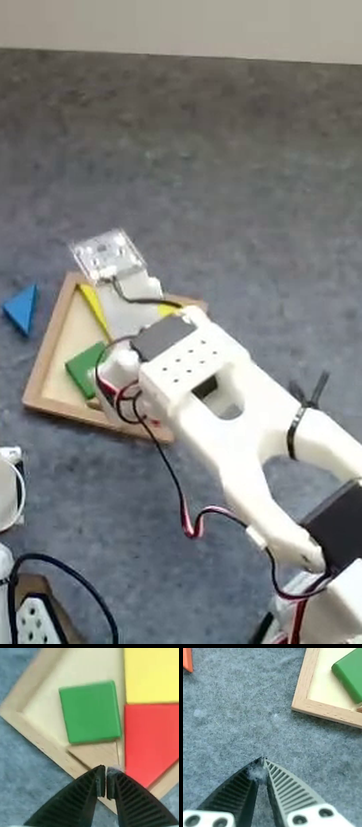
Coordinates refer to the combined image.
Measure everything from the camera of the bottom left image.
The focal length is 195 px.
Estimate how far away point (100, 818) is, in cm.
15.0
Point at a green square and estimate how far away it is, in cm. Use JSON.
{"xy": [90, 712], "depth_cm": 12.3}
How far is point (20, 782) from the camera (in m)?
0.148
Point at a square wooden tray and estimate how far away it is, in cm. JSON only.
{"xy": [22, 695], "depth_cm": 12.7}
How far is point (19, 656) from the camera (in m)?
0.130
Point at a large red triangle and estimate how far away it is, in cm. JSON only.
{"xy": [169, 734], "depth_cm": 12.5}
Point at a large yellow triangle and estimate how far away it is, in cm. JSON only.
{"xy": [169, 665], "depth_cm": 11.6}
